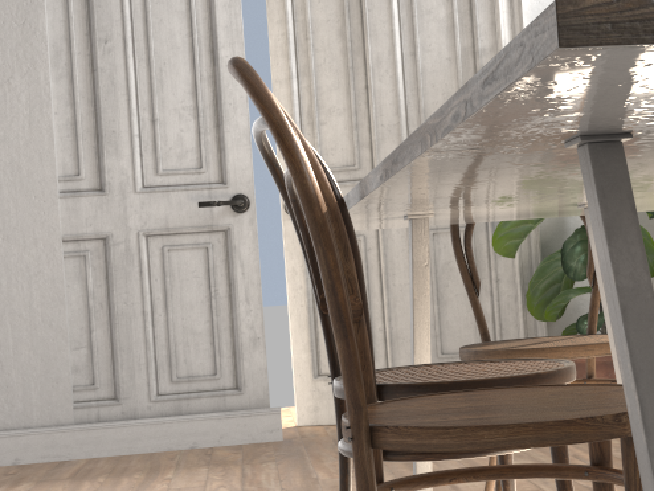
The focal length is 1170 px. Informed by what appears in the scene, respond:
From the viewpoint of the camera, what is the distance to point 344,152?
5.23m

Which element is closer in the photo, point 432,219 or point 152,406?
point 432,219

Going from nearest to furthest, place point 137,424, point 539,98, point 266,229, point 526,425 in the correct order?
point 539,98 → point 526,425 → point 137,424 → point 266,229

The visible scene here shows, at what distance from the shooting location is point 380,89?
516 centimetres

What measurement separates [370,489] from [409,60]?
3925mm

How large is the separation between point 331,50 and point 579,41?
15.2 feet

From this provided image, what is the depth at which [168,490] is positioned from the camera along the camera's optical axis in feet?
12.5

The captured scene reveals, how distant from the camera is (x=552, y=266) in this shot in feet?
15.6

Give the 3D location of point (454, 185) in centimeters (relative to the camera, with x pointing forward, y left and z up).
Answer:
(169, -19, 9)

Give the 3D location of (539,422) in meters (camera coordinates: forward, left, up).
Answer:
(1.29, -0.24, -0.20)

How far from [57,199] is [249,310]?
89 cm

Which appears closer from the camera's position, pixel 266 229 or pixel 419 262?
pixel 419 262

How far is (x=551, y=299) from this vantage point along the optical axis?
4801mm

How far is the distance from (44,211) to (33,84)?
1.69ft

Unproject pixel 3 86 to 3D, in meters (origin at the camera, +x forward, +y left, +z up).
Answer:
(4.83, 1.30, 0.64)

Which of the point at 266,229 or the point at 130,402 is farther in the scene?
the point at 266,229

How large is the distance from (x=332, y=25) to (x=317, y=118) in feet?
1.37

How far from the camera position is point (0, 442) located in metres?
4.74

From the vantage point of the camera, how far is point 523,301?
4936 mm

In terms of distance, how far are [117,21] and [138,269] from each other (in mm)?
1017

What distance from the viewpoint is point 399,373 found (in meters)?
2.20

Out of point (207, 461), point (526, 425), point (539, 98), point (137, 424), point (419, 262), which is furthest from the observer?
point (137, 424)

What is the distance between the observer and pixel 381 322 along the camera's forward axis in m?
5.17
